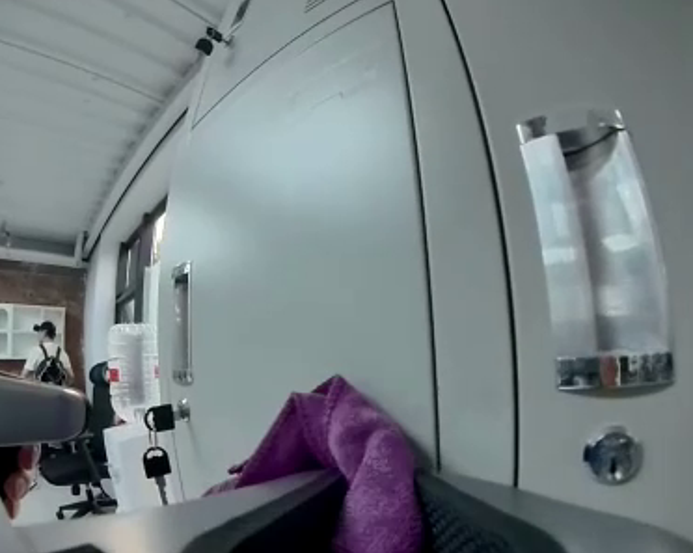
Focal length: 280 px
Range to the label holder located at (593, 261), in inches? 2.9 in
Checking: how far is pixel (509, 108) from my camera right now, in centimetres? 10.1 cm
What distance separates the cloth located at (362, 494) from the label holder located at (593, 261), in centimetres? 11.1 cm
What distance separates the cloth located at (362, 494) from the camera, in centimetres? 7.5 cm
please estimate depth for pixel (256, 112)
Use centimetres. 22.1 cm
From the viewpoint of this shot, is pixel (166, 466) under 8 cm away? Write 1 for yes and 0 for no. 0
